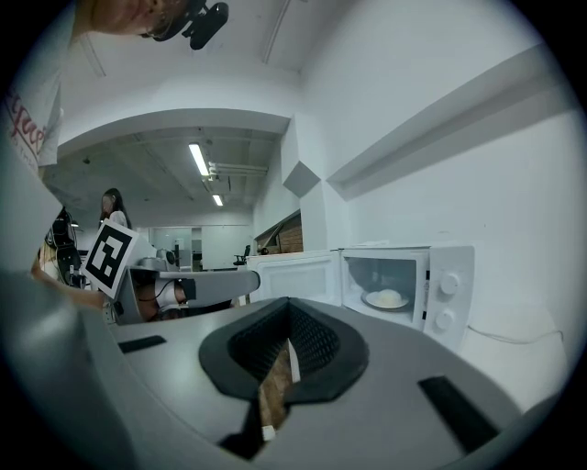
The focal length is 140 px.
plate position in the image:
[373, 297]
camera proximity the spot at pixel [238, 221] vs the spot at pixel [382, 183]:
The spot at pixel [382, 183]
